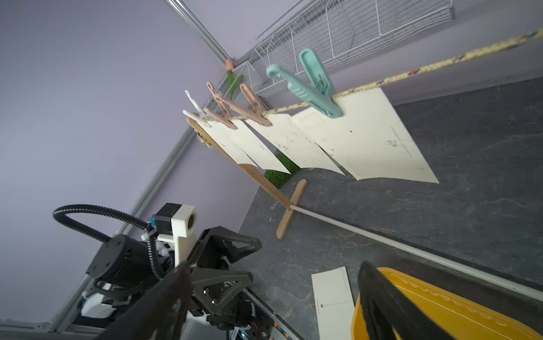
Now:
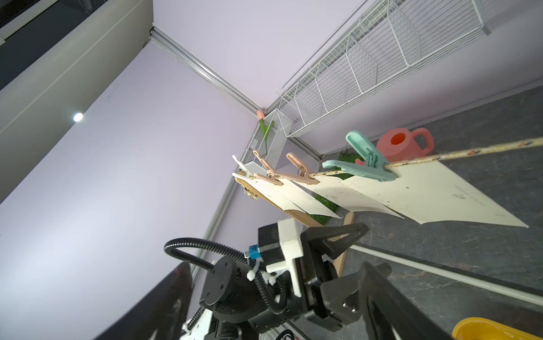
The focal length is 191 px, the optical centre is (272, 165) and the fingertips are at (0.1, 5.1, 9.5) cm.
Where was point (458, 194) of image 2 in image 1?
[392, 140]
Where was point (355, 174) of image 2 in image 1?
[302, 96]
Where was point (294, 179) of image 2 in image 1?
[246, 115]
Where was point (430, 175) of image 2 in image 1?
[372, 111]
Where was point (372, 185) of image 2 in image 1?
[319, 126]
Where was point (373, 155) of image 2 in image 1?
[324, 83]
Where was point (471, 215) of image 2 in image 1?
[396, 168]
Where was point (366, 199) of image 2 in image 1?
[314, 150]
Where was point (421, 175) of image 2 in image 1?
[364, 111]
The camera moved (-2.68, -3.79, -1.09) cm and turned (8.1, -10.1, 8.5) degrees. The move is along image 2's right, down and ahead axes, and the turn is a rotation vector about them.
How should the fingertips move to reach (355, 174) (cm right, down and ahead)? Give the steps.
Match in image 1: (302, 96)
Lens distortion: small, but non-square pixels can throw off triangulation
Estimated depth ≈ 17.6 cm
Right of the camera = (x − centre x) × depth ÷ focal length = (355 − 272) × 17.6 ÷ 191 = 7.6 cm
Down from the camera = (y − centre y) × depth ÷ focal length = (174 − 165) × 17.6 ÷ 191 = 0.8 cm
Offset = (right, down, depth) − fingertips = (7.6, 0.8, 17.6) − (0.1, 5.1, 9.5) = (7.5, -4.3, 8.1) cm
Between the fingers? no
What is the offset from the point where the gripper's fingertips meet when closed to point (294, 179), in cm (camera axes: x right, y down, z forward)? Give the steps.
Match in image 1: (246, 115)
Lens distortion: small, but non-square pixels can throw off triangulation
Estimated depth ≈ 28.2 cm
Right of the camera ≈ 3.2 cm
Down from the camera ≈ 1.9 cm
Offset = (right, down, depth) − fingertips = (3.2, 1.9, 28.2) − (0.1, 5.1, 9.5) = (3.1, -3.2, 18.7) cm
Between the fingers? no
